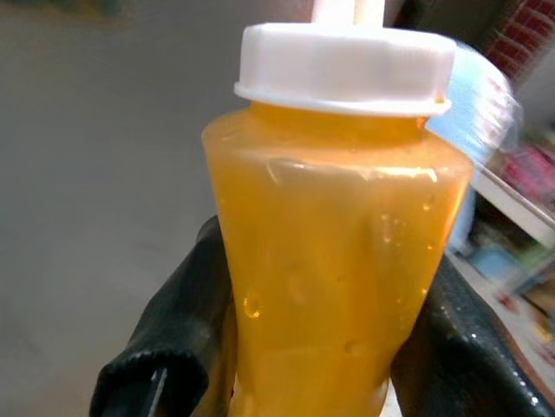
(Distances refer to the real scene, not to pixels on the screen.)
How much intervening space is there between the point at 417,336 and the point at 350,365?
1.3cm

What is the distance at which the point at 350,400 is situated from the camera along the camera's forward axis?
6.8 cm

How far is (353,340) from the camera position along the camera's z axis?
0.198 feet

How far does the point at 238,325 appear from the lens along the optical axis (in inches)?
2.60

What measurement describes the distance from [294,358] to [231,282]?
0.058 ft

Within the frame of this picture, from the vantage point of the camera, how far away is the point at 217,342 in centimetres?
5.6

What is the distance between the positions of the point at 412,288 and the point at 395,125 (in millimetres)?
27

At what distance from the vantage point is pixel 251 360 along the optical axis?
6.7cm

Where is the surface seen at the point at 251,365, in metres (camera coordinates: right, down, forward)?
(-0.005, 0.031, 0.068)

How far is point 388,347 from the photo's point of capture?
2.46 inches

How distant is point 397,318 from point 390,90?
38 mm

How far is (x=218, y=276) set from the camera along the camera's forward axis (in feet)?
0.207

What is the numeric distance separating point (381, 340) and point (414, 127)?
0.122ft

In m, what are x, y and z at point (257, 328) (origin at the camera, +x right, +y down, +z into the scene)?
(-0.003, 0.022, 0.063)

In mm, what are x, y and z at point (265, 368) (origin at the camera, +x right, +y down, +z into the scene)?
(-2, 31, 67)

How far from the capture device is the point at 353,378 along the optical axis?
6.5cm

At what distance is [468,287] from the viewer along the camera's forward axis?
6.3 centimetres
